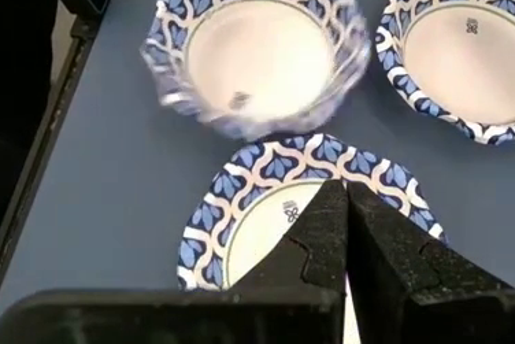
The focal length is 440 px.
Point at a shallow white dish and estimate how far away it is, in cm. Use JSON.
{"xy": [254, 51], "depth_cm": 37.9}
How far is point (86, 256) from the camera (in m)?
0.322
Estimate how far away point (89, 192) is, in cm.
34.2
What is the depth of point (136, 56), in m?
0.391
